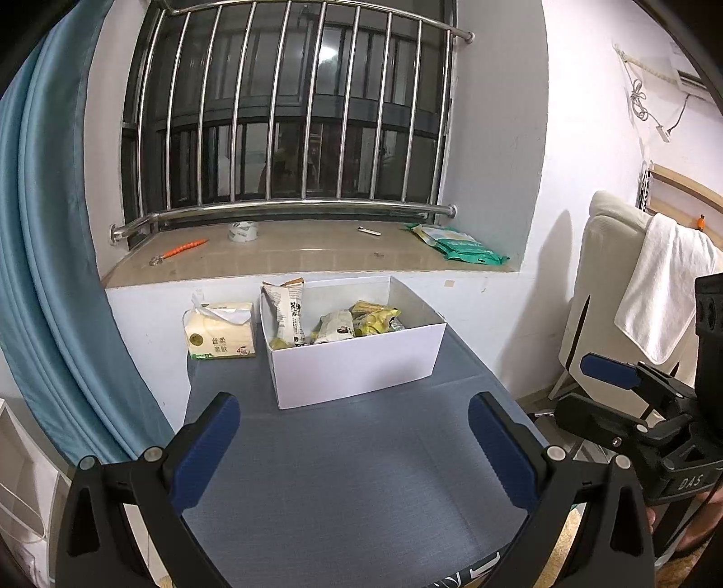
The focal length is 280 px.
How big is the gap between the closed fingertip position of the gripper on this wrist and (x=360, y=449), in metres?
0.279

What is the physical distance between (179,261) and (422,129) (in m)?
1.027

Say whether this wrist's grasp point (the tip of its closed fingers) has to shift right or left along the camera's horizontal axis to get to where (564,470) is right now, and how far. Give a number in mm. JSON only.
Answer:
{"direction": "right", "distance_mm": 62}

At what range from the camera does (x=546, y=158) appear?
57.9 cm

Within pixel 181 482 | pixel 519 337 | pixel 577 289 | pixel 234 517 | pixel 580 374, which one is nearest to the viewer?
pixel 181 482

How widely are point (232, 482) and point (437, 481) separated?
0.896 ft

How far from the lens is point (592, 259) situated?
54.9cm

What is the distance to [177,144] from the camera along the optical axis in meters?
0.703

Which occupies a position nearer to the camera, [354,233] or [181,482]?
[181,482]

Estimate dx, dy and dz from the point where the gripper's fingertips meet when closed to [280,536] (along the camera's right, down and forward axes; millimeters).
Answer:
(-87, 222, 106)

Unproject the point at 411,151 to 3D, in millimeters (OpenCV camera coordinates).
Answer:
(207, -610, 904)

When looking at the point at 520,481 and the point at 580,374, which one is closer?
the point at 520,481

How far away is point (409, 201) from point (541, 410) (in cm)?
117.6

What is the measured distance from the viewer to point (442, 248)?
2.644ft

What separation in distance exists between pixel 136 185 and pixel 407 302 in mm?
952

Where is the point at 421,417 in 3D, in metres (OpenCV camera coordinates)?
(0.106, 0.166, 0.420)

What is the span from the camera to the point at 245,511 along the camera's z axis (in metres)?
0.256

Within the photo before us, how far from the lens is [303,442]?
362 millimetres

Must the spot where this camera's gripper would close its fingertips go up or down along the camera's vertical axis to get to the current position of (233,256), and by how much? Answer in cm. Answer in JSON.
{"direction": "up", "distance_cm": 18.0}

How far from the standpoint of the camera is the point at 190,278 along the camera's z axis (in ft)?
1.736

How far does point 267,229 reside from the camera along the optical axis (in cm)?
89.4

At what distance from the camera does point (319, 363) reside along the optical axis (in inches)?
15.26

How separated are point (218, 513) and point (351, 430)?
22.8 cm

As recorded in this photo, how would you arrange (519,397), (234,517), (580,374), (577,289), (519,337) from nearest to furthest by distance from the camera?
(234,517), (577,289), (580,374), (519,337), (519,397)

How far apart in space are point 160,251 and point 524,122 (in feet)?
3.921

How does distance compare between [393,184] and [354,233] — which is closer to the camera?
[354,233]

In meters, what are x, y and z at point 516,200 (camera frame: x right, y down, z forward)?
(0.509, -0.362, 0.727)
